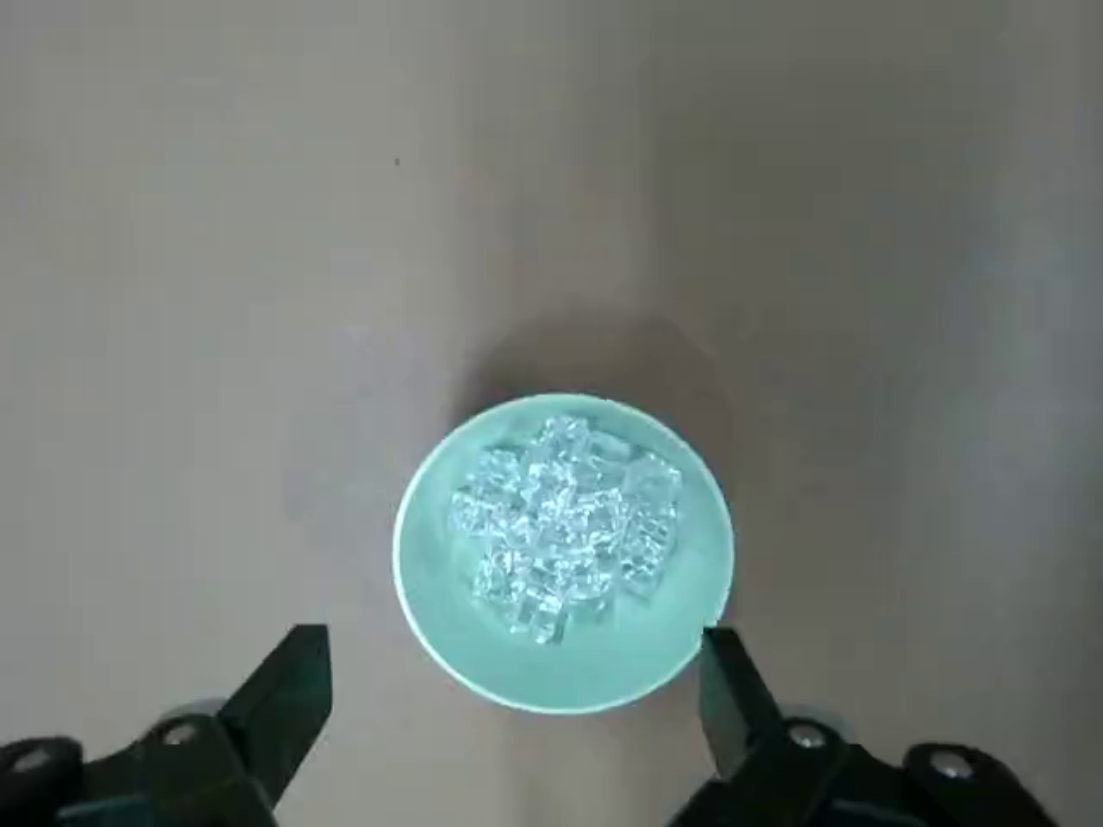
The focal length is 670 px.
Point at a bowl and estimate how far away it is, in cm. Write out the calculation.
Position in the image: (405, 602)
Endpoints: (392, 553), (733, 553)
Apparent size = 733 - 392 = 341 px
Physical size ≈ 13.5 cm
Depth = focal length * physical size / apparent size = 670 * 13.5 / 341 = 26.5 cm
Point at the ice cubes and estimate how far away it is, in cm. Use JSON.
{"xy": [564, 519], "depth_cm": 29.2}
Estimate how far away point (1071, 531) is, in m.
0.310
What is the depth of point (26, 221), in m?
0.289
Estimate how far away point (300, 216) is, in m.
0.287
